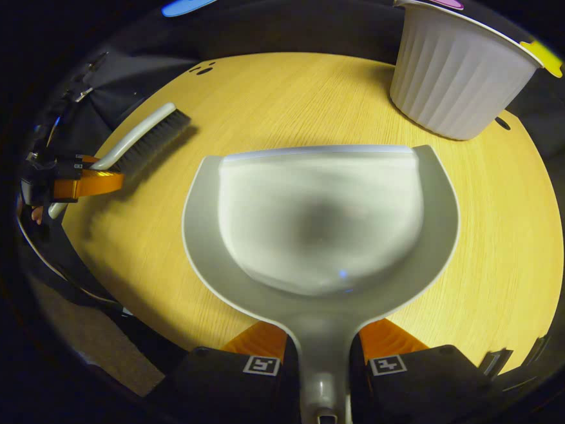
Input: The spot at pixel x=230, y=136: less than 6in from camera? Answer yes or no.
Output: No.
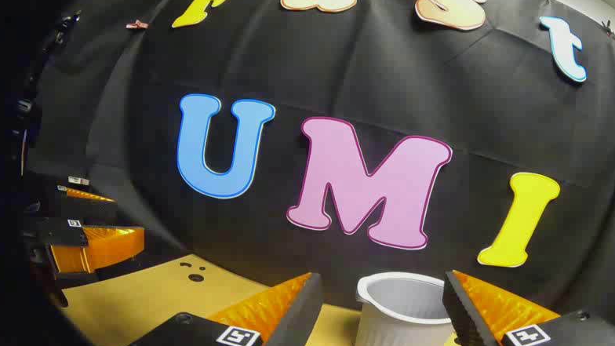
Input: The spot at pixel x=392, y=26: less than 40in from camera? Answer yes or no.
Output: Yes.
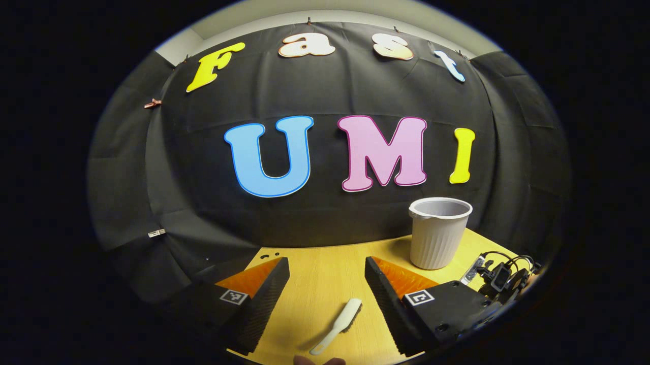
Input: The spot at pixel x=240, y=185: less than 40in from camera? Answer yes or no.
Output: Yes.
